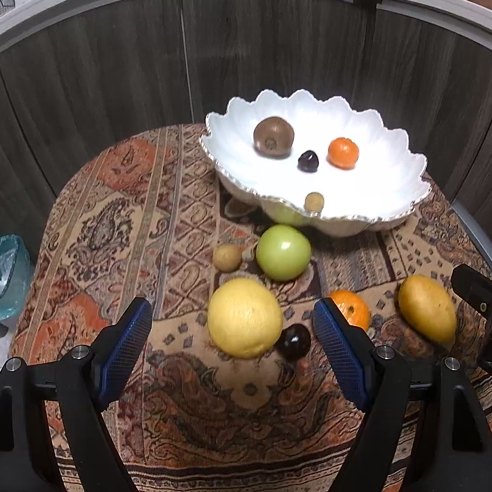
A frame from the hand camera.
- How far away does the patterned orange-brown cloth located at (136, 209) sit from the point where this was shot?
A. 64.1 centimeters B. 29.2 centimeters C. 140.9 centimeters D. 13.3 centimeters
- B. 29.2 centimeters
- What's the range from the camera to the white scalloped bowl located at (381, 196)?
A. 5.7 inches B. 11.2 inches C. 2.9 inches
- B. 11.2 inches
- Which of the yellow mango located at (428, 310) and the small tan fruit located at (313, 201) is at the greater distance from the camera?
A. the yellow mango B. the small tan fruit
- B. the small tan fruit
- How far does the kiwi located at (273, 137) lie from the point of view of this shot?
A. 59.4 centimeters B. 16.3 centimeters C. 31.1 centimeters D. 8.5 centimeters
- C. 31.1 centimeters
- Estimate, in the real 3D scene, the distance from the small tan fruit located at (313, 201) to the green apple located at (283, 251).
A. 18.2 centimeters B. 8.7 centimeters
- B. 8.7 centimeters
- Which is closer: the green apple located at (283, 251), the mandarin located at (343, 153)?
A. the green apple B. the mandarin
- A. the green apple
